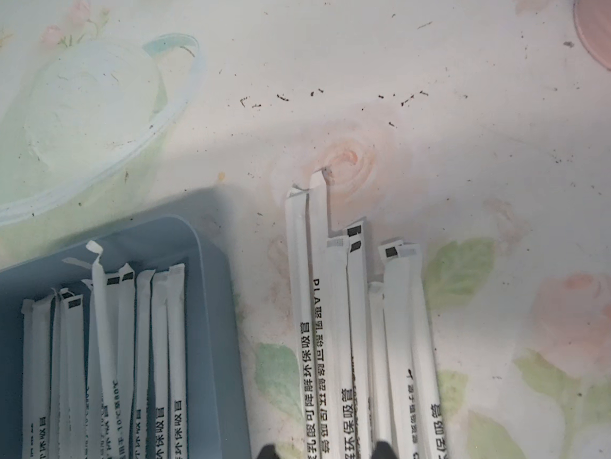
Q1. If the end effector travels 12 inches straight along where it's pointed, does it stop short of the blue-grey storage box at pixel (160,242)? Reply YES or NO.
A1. NO

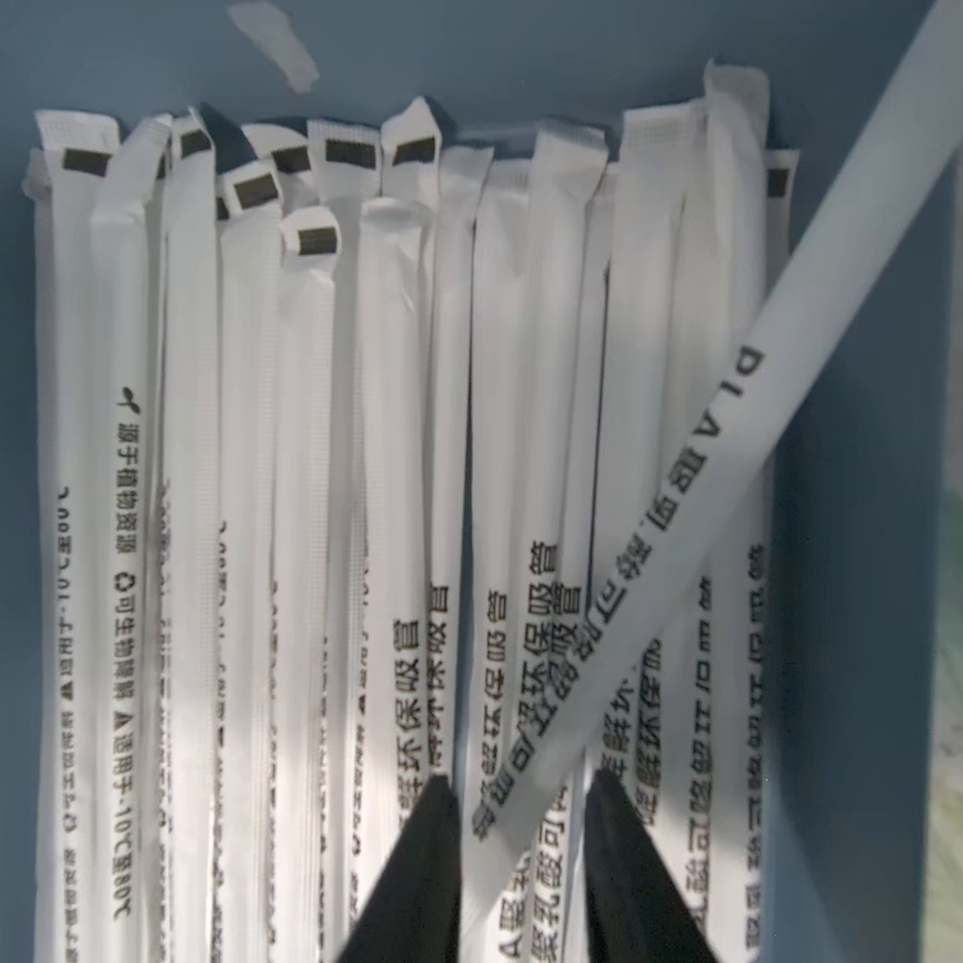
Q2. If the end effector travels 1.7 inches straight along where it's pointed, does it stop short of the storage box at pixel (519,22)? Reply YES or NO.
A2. YES

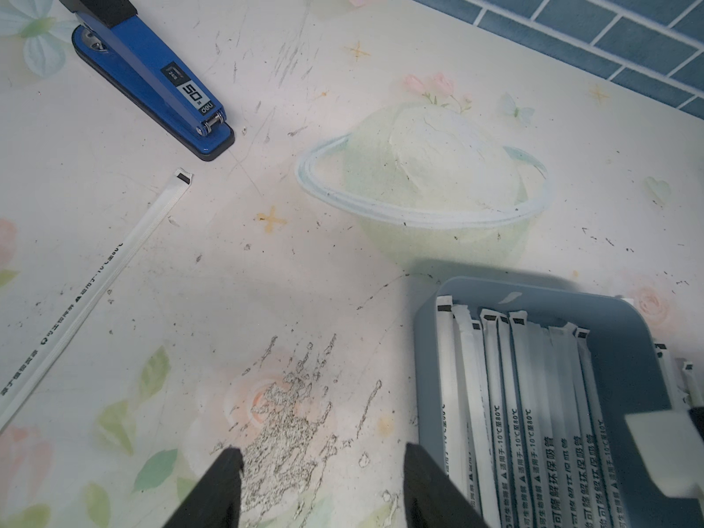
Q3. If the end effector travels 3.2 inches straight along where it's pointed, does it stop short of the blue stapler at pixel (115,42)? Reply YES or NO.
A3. YES

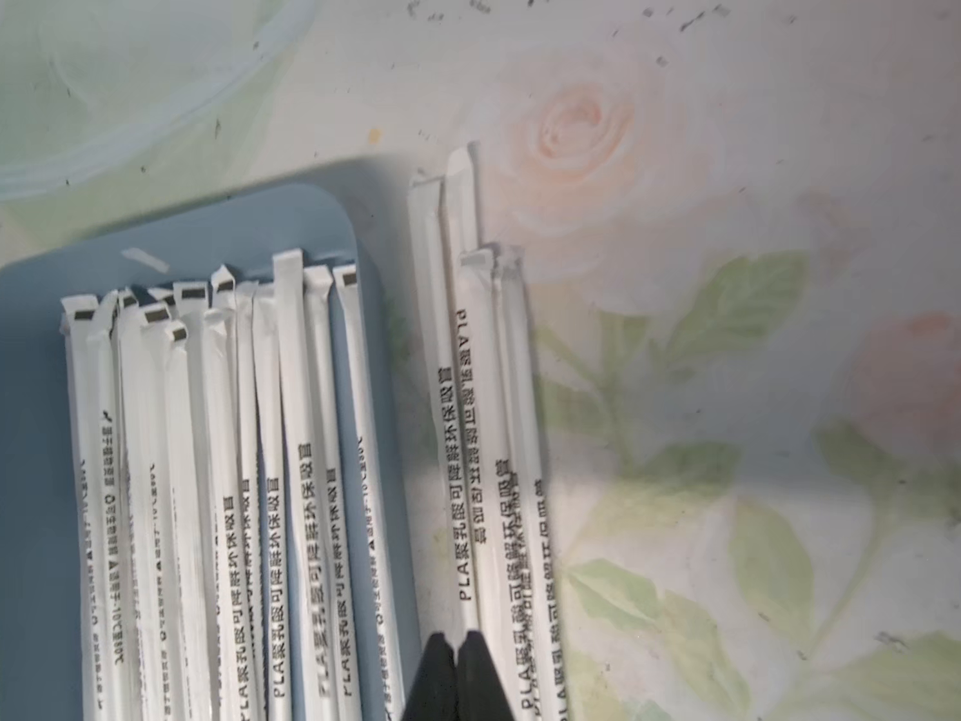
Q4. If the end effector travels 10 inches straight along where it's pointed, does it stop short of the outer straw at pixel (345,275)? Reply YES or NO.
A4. NO

